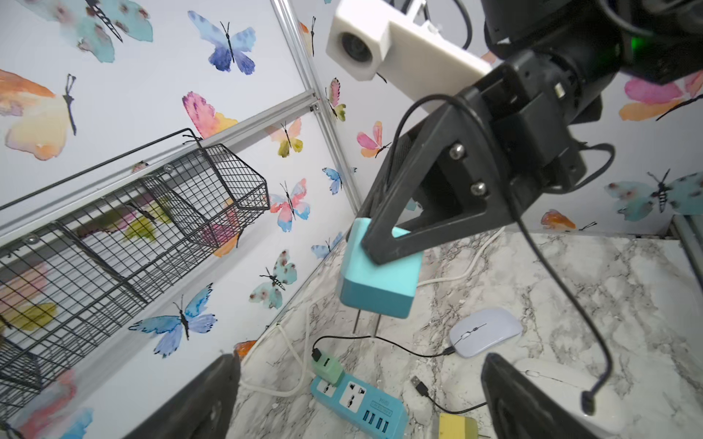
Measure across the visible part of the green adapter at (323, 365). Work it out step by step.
Real size ≈ 5.4 cm
Opposite edges: (312, 359), (342, 377)
Size in pixels = √((342 − 312)² + (377 − 359)²) = 35 px
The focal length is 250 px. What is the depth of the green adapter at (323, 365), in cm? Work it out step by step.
Depth = focal length × real size / size in pixels = 250 × 5.4 / 35 = 38.6 cm
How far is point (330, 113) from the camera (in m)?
0.75
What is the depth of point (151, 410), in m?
0.44
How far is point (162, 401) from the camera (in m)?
0.46
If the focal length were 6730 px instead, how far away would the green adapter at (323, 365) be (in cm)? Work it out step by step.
Depth = focal length × real size / size in pixels = 6730 × 5.4 / 35 = 1038.3 cm
